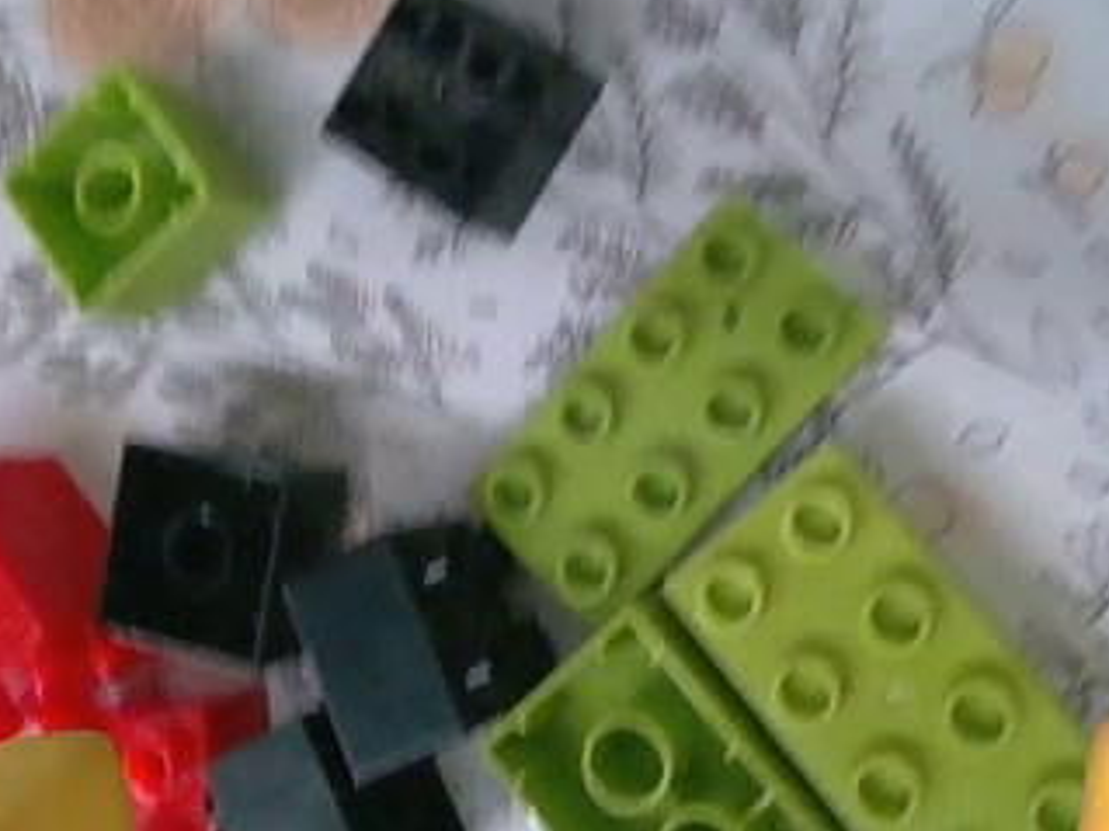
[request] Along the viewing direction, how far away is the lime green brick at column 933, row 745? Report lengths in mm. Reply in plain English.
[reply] From the lens, the lime green brick at column 933, row 745 is about 178 mm away.
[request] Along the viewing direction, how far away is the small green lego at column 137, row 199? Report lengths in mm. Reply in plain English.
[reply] From the lens, the small green lego at column 137, row 199 is about 225 mm away.
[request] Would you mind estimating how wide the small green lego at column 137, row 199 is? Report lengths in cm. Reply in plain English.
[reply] The small green lego at column 137, row 199 has a width of 3.6 cm.
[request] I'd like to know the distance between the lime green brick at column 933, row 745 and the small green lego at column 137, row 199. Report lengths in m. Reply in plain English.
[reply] The real-world distance between the lime green brick at column 933, row 745 and the small green lego at column 137, row 199 is approximately 0.149 m.
